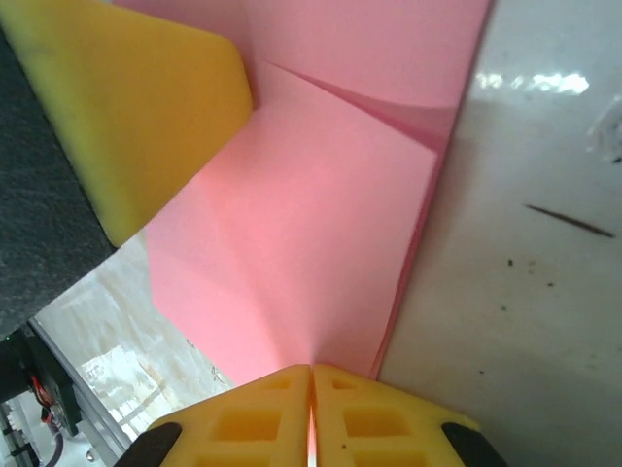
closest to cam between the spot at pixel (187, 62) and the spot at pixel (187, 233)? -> the spot at pixel (187, 62)
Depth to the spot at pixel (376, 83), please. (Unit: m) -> approx. 0.061m
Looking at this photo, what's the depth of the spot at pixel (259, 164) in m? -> approx. 0.085m
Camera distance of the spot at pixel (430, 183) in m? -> approx. 0.060m
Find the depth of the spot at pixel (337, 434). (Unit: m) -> approx. 0.060m
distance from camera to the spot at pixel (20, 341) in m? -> approx. 0.344m
